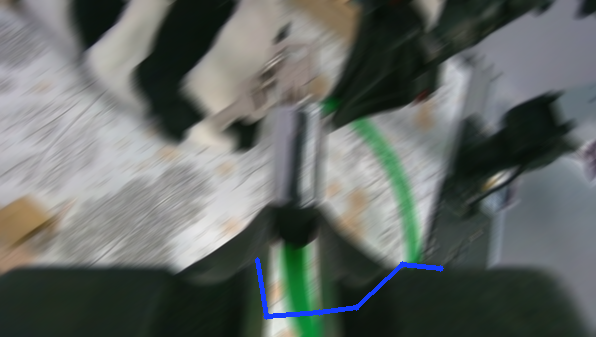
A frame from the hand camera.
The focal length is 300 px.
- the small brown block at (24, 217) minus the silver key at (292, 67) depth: 4 in.
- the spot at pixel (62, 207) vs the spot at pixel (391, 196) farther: The spot at pixel (391, 196).
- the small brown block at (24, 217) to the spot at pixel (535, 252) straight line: 27 in.
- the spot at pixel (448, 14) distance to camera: 8 in.
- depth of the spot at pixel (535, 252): 20 in.
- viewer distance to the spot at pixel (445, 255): 16 in.
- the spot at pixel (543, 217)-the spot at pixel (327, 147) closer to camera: The spot at pixel (327, 147).
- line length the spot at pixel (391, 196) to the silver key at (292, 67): 13 in.
